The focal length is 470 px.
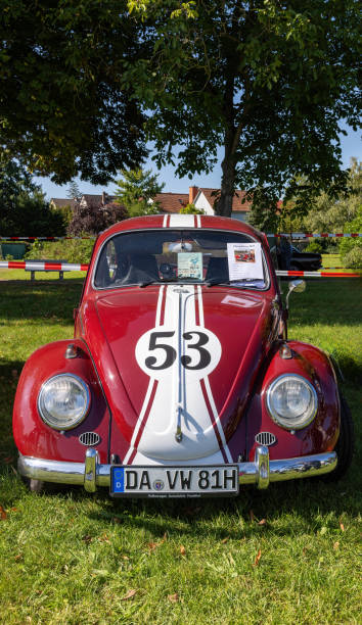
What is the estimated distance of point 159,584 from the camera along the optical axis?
7.34 feet

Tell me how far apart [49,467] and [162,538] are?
2.41 ft

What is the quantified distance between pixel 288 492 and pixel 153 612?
1.26m

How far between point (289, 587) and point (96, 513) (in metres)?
1.18

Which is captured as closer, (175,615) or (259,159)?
(175,615)

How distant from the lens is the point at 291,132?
10242 millimetres

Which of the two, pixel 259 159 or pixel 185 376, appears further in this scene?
pixel 259 159

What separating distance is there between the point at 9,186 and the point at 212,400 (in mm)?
46335

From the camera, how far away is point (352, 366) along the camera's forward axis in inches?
214

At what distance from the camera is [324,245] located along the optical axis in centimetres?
4369

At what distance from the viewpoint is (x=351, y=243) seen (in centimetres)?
2036

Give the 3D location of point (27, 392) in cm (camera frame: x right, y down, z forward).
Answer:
(-90, 47, 275)

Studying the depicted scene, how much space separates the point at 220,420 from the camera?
2.56m

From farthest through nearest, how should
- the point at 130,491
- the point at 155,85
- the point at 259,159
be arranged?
the point at 259,159
the point at 155,85
the point at 130,491

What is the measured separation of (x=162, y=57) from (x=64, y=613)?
8874 millimetres

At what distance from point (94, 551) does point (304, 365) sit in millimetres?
1553

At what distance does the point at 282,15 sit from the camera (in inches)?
306

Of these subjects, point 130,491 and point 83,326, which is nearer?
point 130,491

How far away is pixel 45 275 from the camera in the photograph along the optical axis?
728 inches

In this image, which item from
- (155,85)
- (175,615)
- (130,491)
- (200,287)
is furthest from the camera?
(155,85)

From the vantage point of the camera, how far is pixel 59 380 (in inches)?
105

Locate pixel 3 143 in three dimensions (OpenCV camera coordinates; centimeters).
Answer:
(-628, -599, 1672)

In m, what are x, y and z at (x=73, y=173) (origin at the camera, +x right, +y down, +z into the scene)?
(-3.31, -4.28, 14.46)
